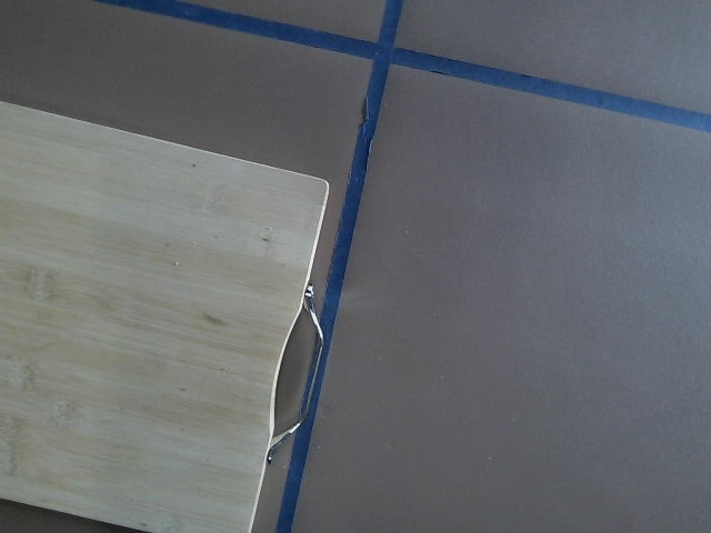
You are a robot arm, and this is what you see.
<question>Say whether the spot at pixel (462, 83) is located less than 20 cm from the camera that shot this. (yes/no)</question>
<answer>no</answer>
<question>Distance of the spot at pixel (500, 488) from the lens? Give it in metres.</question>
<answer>0.338</answer>
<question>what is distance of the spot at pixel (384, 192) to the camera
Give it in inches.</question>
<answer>12.8</answer>
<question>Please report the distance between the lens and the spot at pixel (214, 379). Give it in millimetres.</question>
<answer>318</answer>
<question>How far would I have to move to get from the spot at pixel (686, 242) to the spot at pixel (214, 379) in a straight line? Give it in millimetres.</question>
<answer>311</answer>
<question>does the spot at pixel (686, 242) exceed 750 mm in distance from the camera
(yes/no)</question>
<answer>no</answer>
